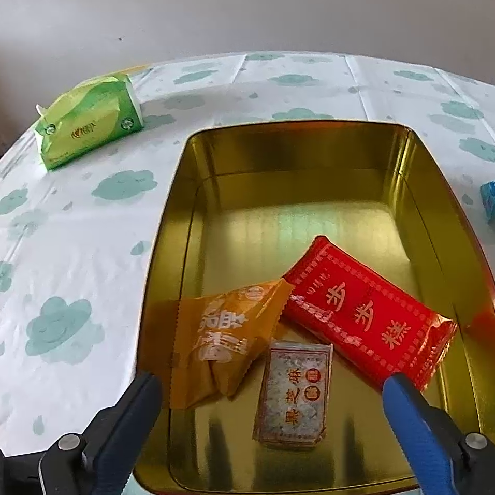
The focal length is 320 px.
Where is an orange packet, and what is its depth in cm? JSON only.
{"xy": [223, 331], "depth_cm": 14.6}
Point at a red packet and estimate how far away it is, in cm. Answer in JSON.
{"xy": [376, 324], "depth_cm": 16.7}
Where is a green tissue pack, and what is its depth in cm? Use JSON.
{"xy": [94, 114], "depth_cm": 28.2}
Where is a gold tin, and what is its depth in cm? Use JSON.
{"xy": [252, 193], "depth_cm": 24.7}
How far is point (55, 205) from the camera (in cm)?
26.8
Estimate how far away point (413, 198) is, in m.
0.228
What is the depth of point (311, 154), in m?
0.241
